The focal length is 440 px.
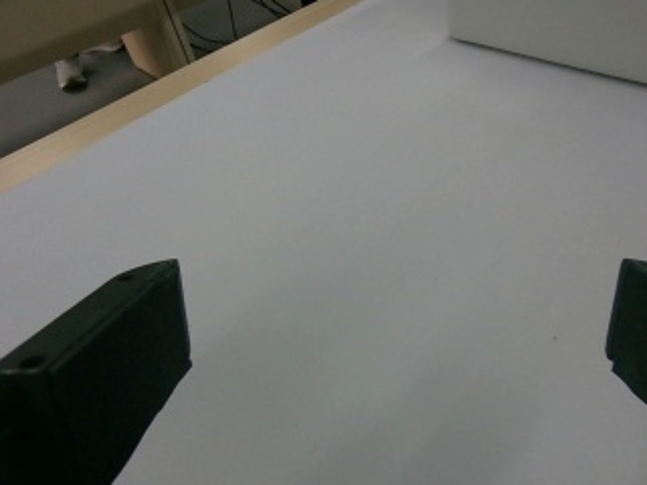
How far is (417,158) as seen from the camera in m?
0.29

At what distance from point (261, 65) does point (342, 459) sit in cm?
35.9

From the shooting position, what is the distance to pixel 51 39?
1412mm

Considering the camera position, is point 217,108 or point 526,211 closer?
point 526,211

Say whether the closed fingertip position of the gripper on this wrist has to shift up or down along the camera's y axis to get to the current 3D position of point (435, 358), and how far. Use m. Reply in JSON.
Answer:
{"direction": "down", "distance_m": 0.045}

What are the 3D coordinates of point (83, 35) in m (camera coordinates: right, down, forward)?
(-0.762, -0.663, 1.464)

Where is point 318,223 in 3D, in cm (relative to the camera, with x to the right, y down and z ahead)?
(-0.3, -1.2, 26.6)

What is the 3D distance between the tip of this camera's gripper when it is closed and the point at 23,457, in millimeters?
81

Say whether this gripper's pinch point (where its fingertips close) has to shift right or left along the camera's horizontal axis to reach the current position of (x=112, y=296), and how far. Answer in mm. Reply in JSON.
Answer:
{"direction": "left", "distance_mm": 56}

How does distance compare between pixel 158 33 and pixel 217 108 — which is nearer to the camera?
pixel 217 108

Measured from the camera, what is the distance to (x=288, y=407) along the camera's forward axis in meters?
0.19

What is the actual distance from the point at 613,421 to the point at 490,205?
0.13m

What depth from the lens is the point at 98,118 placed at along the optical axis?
43.2 cm

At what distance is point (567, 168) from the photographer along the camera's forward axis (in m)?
0.26

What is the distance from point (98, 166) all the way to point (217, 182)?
10.3 cm

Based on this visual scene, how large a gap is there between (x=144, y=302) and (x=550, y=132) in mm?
294

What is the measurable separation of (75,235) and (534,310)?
0.907 feet

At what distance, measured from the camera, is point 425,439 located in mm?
173

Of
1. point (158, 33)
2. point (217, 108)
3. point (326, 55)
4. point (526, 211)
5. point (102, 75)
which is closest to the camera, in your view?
point (526, 211)

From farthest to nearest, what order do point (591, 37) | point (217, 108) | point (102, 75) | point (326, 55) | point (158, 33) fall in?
point (102, 75), point (158, 33), point (326, 55), point (217, 108), point (591, 37)

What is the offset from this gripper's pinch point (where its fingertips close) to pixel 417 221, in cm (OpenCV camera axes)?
(3.6, -2.0, 14.1)

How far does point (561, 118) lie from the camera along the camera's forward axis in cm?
29.7

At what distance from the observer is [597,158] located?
26.4cm

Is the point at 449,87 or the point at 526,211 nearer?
the point at 526,211

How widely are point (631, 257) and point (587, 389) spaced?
82 mm

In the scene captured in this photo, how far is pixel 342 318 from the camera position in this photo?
21.8cm

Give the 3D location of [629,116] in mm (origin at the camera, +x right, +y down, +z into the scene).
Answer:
(213, -88, 286)
